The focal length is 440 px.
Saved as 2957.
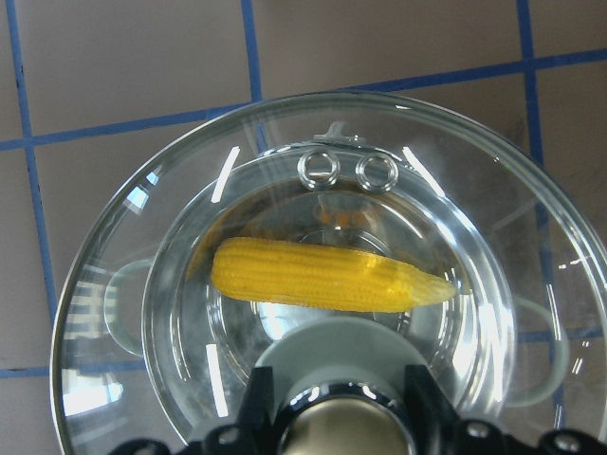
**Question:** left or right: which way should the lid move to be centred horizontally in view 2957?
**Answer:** left

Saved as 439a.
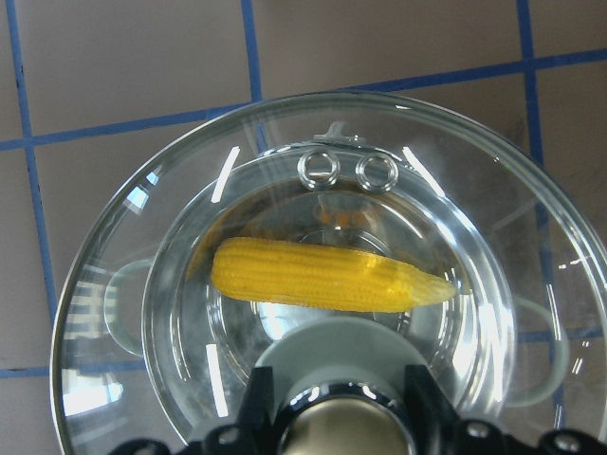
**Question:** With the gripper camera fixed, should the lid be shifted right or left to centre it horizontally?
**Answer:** left

